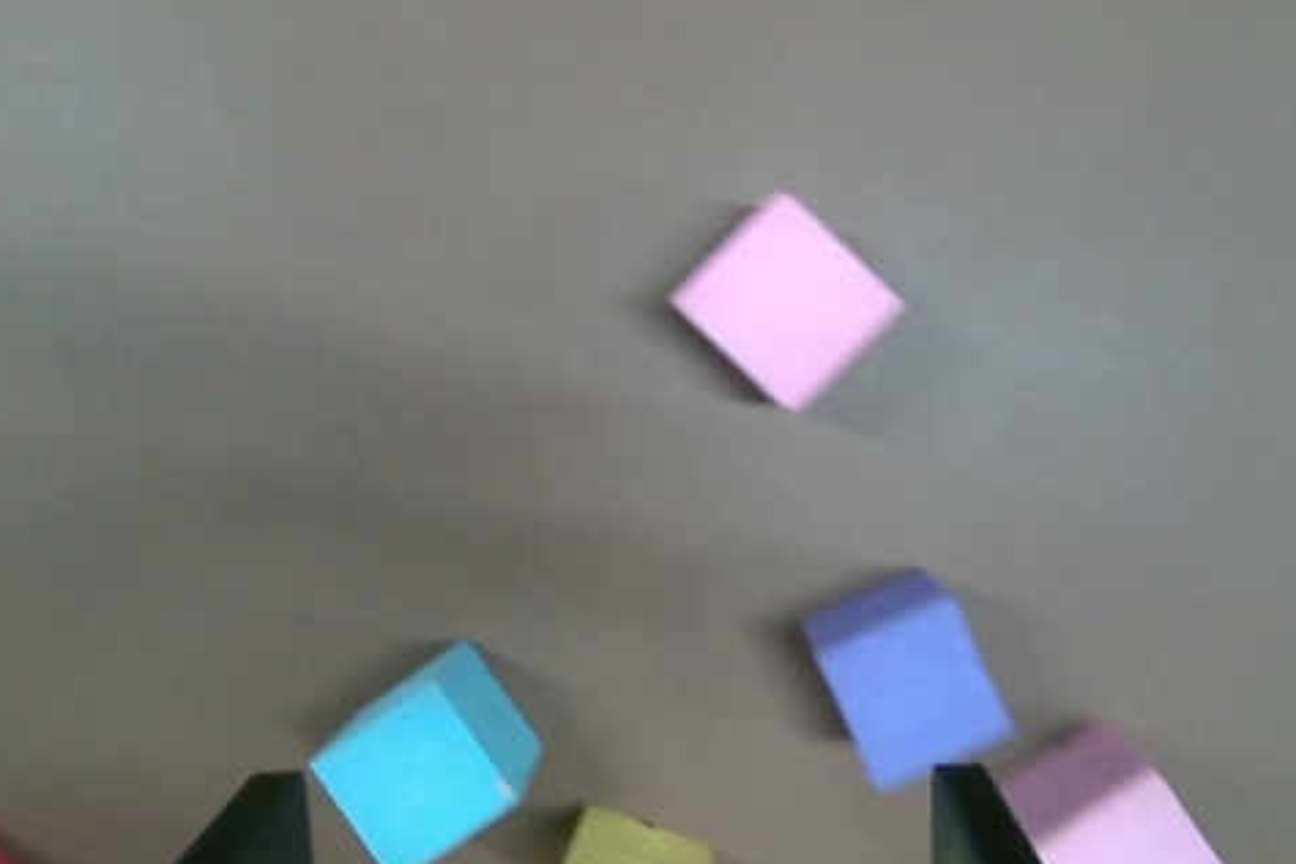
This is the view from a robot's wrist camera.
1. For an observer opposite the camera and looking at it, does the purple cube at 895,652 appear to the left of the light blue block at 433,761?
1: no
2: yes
2
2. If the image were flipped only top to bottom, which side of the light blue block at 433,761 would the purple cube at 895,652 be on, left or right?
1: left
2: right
2
